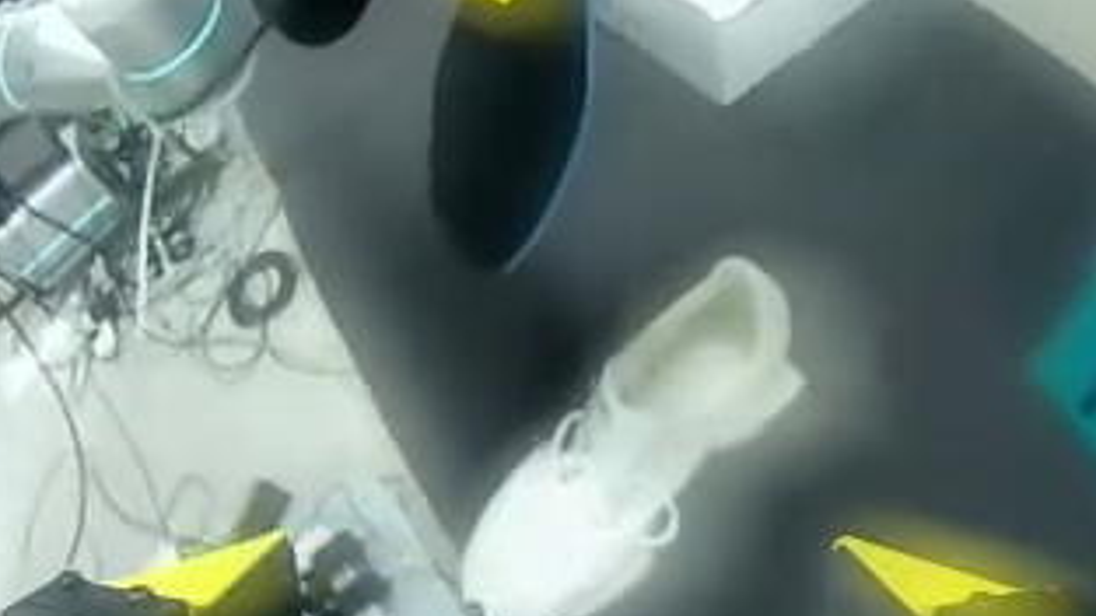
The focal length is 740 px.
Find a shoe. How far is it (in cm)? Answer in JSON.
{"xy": [632, 449], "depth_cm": 40.7}
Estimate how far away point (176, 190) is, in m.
1.847
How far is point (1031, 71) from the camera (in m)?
0.595
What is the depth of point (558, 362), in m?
0.565
